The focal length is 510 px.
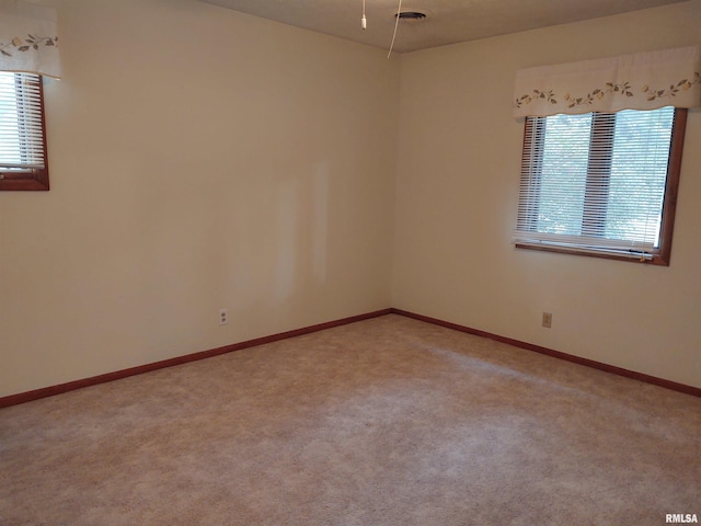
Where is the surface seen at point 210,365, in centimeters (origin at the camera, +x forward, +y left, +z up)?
(365, 100, -73)

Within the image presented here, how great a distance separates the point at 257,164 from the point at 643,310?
116 inches

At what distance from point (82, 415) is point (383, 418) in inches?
66.5

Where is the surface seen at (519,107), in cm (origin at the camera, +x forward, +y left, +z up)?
(394, -130, 119)

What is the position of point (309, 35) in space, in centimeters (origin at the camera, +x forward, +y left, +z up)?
(409, 33, 182)

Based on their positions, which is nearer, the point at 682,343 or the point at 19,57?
the point at 19,57

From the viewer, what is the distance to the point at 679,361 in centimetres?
338

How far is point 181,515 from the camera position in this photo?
81.1 inches

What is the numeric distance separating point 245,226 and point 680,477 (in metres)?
3.06

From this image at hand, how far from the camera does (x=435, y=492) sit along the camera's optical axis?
2.25 metres

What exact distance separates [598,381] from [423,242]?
6.36 feet

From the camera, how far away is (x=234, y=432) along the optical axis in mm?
2730

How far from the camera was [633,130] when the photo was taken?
3.45m

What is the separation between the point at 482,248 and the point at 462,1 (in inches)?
76.4

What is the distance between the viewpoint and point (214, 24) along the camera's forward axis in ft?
11.6

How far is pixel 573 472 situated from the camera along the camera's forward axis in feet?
7.95

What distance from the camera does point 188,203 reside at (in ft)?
11.7

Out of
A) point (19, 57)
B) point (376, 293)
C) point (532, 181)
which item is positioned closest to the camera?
point (19, 57)

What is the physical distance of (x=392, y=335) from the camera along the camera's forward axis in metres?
4.43

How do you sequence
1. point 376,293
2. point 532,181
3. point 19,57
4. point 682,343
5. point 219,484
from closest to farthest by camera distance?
point 219,484, point 19,57, point 682,343, point 532,181, point 376,293

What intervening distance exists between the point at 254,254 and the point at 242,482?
2.01m

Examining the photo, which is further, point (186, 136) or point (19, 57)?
point (186, 136)

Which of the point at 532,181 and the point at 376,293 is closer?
the point at 532,181
